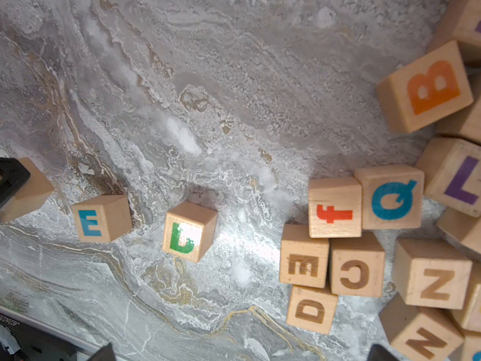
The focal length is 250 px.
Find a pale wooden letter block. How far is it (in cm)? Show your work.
Position in the image: (424, 91)
Edge pixels: (411, 63), (439, 119)
Apparent span = √((439 − 411)² + (119 − 63)²) = 63 px
Actual span ≈ 2.9 cm
Depth = focal length × actual span / apparent span = 250 × 2.9 / 63 = 11.5 cm
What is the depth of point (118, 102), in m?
0.195
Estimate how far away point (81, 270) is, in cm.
25.5
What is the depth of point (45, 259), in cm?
26.2
